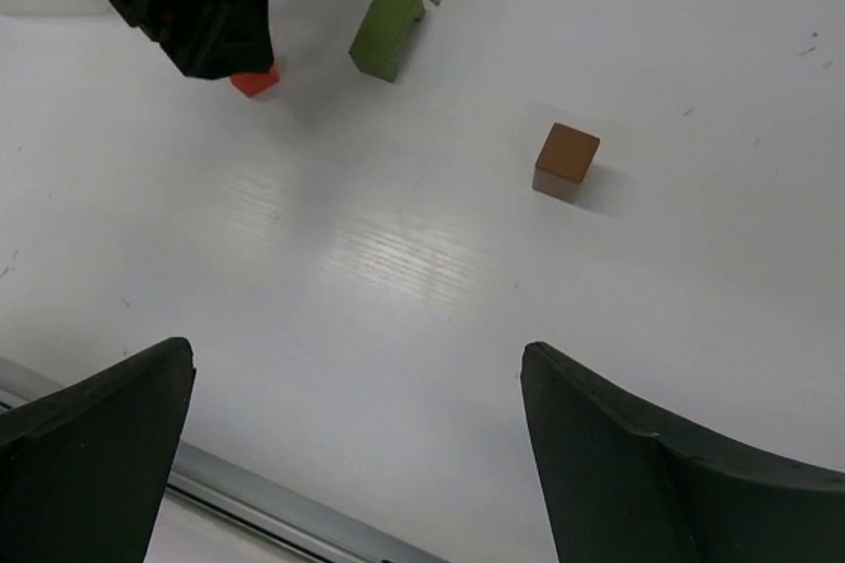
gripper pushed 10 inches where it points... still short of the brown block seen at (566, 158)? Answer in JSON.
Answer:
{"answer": false}
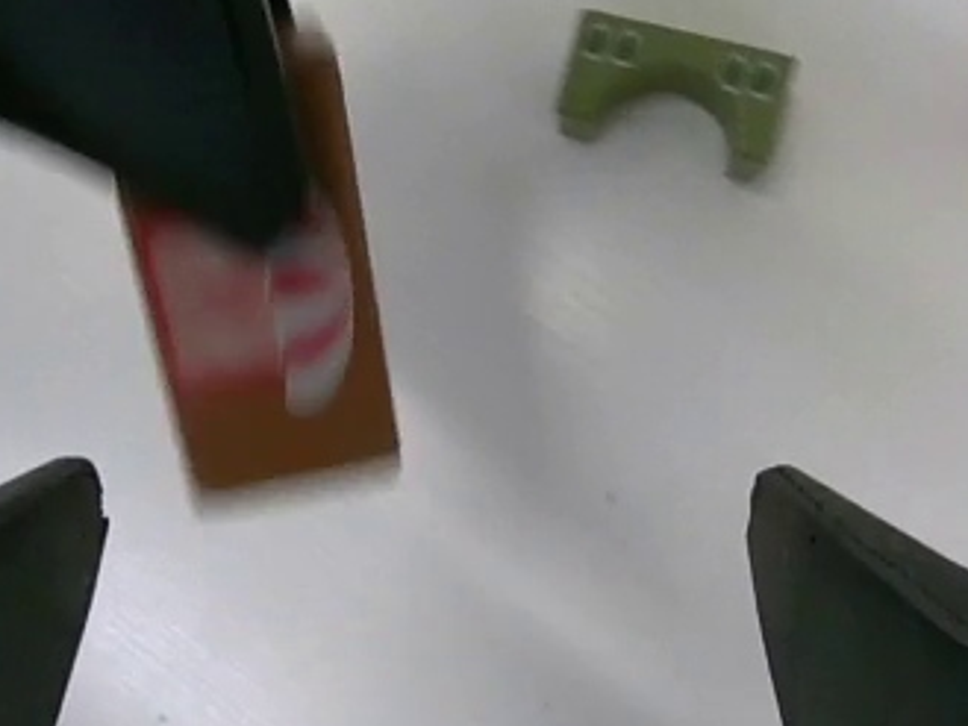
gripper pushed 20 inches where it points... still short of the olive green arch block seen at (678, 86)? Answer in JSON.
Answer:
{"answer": false}
